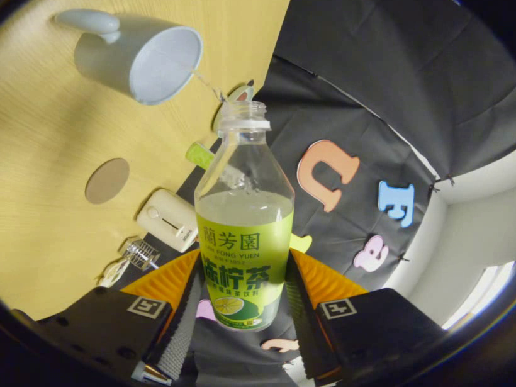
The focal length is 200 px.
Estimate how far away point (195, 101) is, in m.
0.498
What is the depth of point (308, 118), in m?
0.853
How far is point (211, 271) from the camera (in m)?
0.120
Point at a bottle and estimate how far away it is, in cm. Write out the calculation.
Pixel: (243, 192)
Edges: (197, 216), (292, 216)
Size in pixels = 292 - 197 = 95 px
Real size: about 5.7 cm
Distance from the camera = focal length * real size / size in pixels = 200 * 5.7 / 95 = 12.0 cm
